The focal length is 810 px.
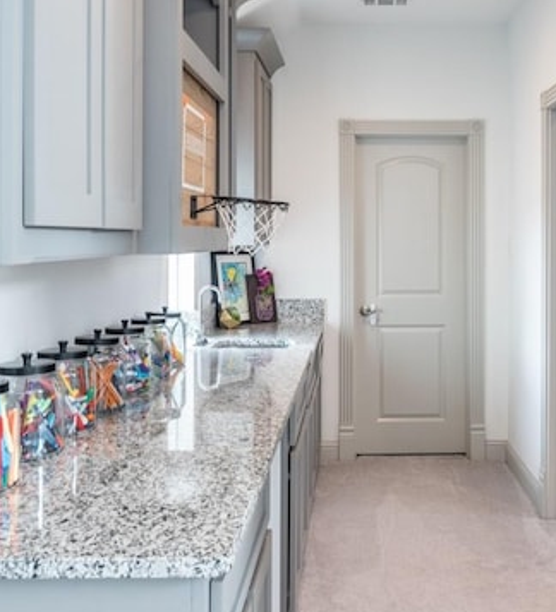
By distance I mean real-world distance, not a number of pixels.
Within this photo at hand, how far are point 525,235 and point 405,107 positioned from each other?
1180 millimetres

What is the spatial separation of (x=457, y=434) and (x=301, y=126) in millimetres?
2134

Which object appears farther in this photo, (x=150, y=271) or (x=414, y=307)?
(x=414, y=307)

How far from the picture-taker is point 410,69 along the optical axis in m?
4.91

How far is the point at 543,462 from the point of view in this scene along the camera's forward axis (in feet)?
12.7

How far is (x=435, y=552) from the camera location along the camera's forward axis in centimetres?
338

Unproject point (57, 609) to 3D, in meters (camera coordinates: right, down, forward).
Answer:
(-0.30, 0.42, 1.13)

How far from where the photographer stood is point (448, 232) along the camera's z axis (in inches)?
197

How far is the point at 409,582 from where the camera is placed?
10.1ft

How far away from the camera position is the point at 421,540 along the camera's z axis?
11.6 ft

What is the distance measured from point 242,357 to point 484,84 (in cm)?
261

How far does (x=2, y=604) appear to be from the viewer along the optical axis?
3.73 ft

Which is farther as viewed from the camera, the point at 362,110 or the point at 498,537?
the point at 362,110

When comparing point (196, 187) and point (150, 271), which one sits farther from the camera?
point (150, 271)

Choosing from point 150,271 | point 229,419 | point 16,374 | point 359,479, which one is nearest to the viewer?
point 16,374

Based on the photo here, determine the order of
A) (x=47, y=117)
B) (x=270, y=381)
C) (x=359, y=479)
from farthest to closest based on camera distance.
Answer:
(x=359, y=479) > (x=270, y=381) > (x=47, y=117)

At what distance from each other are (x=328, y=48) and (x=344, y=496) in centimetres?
263

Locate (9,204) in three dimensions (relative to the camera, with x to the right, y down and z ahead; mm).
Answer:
(-386, -145, 1248)

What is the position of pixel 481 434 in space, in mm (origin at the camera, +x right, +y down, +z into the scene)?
(1256, 795, 4883)

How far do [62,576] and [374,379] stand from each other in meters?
4.05

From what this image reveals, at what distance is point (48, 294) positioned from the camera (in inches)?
83.7

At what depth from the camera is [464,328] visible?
16.4ft

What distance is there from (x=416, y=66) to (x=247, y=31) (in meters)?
1.28
